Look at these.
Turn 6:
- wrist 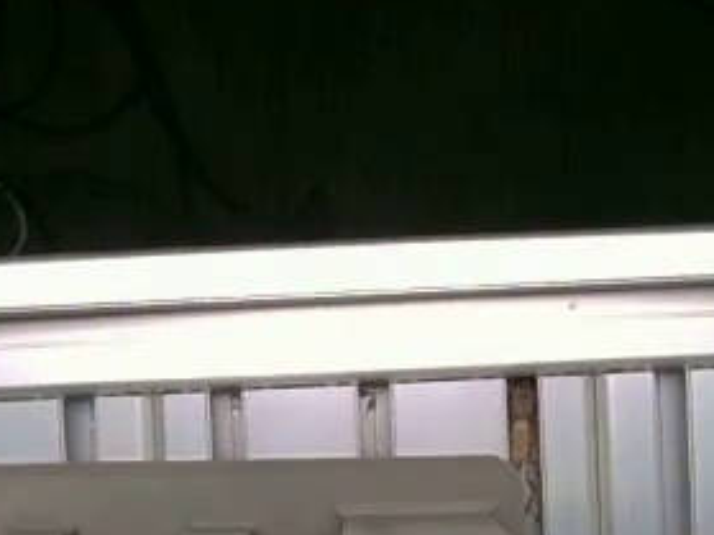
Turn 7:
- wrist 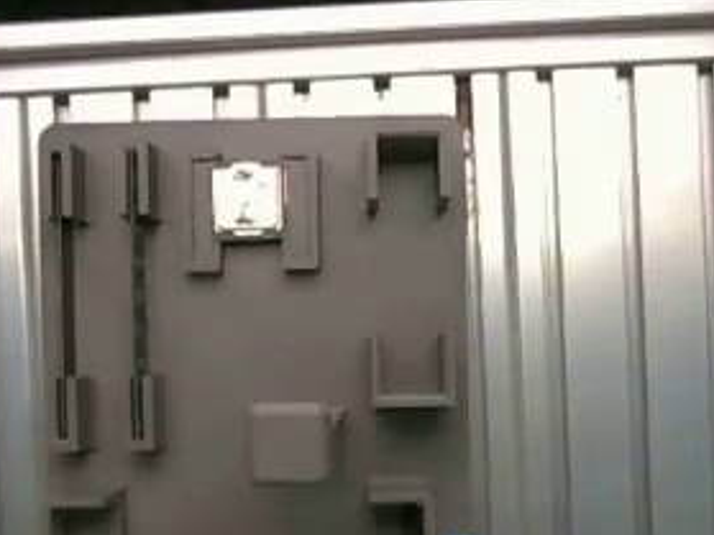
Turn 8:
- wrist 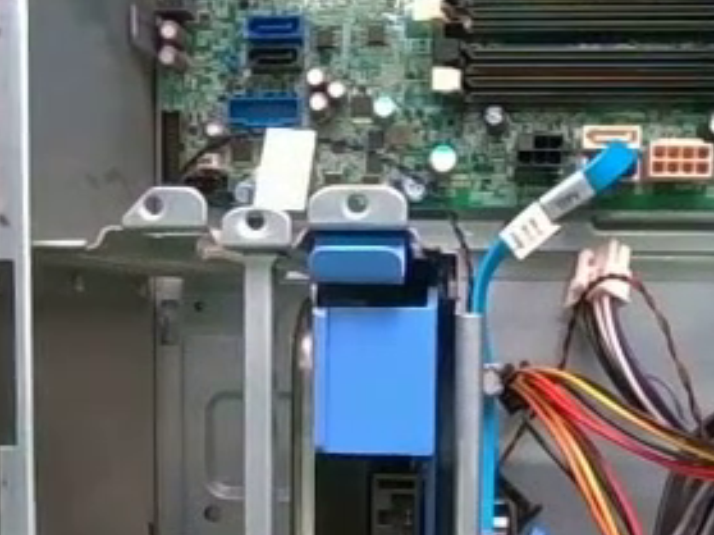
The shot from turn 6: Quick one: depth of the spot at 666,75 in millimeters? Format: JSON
{"answer_mm": 1127}
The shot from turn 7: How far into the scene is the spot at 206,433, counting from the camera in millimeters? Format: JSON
{"answer_mm": 488}
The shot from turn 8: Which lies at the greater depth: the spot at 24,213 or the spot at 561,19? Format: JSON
{"answer": "spot at 561,19"}
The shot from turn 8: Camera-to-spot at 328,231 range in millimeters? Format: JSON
{"answer_mm": 182}
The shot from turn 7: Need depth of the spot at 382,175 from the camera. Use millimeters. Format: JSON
{"answer_mm": 498}
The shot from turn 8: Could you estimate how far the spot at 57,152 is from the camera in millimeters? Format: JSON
{"answer_mm": 262}
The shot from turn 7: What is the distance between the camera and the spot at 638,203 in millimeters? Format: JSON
{"answer_mm": 501}
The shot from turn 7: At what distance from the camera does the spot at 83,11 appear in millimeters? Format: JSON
{"answer_mm": 1365}
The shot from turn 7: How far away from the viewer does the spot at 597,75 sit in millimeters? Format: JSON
{"answer_mm": 508}
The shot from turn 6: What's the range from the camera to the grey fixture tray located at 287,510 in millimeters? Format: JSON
{"answer_mm": 258}
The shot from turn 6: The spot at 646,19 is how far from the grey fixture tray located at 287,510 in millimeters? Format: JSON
{"answer_mm": 992}
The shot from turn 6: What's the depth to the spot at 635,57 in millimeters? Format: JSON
{"answer_mm": 1128}
